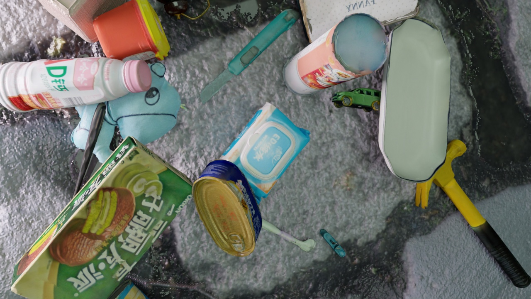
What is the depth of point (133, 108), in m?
0.527
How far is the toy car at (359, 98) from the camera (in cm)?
62.3
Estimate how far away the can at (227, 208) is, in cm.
55.6
